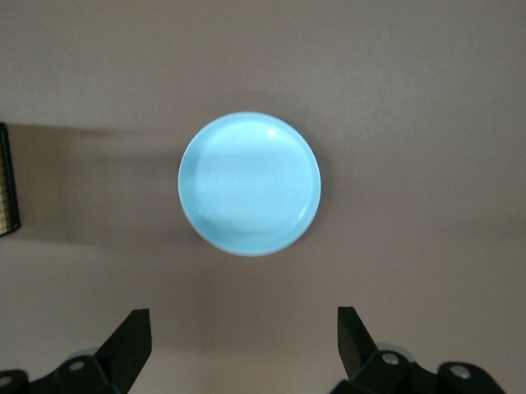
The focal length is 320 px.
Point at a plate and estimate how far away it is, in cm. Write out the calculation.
Pixel: (251, 184)
Opposite edges: (249, 112), (249, 255)
Apparent size = 255 - 112 = 143 px
Physical size ≈ 18.8 cm
Distance from the camera = focal length · physical size / apparent size = 320 · 18.8 / 143 = 42.1 cm
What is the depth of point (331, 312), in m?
0.454
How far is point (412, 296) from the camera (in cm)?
43.5
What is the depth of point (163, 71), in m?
0.410
